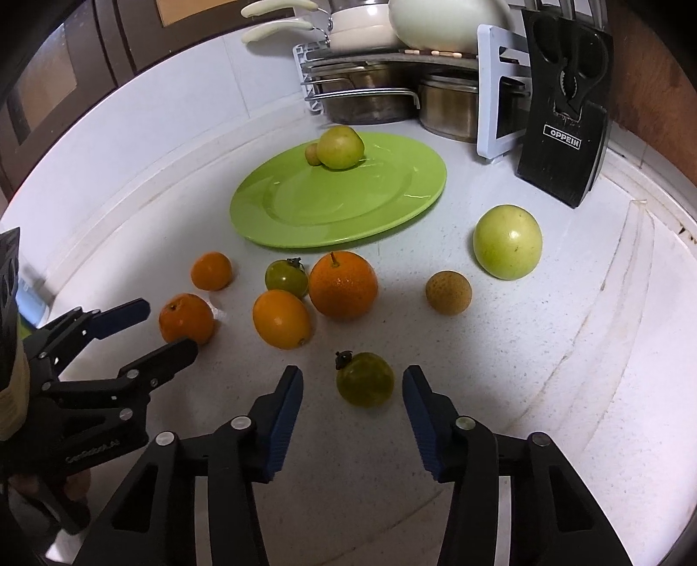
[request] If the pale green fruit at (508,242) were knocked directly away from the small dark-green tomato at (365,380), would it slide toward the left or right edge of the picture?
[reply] Right.
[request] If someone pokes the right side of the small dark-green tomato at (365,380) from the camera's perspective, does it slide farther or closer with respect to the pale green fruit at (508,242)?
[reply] Farther.
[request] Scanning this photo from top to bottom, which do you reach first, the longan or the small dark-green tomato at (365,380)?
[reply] The longan.
